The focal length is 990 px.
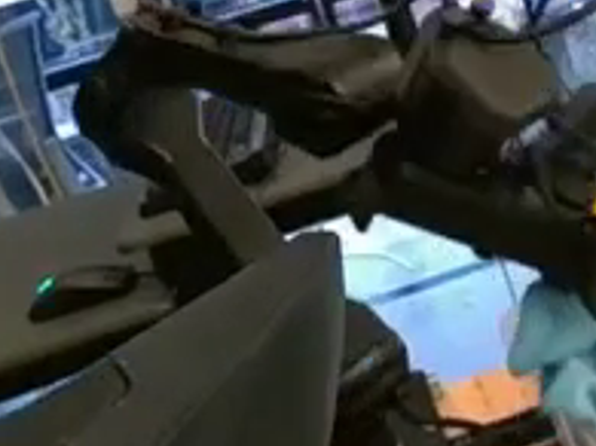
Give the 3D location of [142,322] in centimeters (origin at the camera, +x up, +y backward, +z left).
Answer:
(-10.8, -119.6, 16.9)

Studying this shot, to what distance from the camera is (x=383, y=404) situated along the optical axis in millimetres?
746

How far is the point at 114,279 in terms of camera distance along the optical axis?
4.090 ft

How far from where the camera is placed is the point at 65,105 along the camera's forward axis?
349.5 cm

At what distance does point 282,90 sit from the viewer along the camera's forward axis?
1.919 ft

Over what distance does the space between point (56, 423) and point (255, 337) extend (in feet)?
0.055

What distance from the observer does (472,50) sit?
19.64 inches

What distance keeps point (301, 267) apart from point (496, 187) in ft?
1.466

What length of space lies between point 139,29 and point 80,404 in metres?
0.626

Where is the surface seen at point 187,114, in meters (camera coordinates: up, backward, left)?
(0.078, -0.718, 0.074)

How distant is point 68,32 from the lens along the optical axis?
3698mm

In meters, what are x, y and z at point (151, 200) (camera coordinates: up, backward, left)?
(0.029, -1.174, 0.159)

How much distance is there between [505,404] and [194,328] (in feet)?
2.656

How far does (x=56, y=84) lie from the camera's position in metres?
3.695

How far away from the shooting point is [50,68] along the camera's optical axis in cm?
371.7

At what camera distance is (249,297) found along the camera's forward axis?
8.9cm
